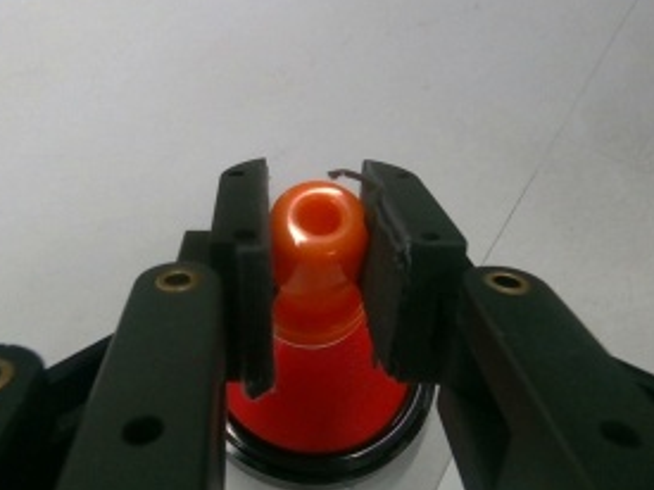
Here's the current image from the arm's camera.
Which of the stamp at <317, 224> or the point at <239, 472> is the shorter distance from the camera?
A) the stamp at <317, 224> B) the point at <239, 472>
A

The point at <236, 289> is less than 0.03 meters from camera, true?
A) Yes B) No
B

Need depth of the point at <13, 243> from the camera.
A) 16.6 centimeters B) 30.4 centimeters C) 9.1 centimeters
A

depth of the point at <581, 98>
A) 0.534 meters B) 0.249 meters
B

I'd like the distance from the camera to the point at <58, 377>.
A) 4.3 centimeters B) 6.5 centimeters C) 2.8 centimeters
B

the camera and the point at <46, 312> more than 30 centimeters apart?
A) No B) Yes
A

